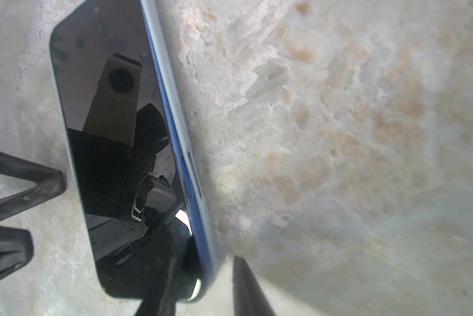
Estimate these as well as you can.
Q: how far are the fingertips from the phone at pixel (148, 221) in centimetres?
Answer:
3.4 centimetres
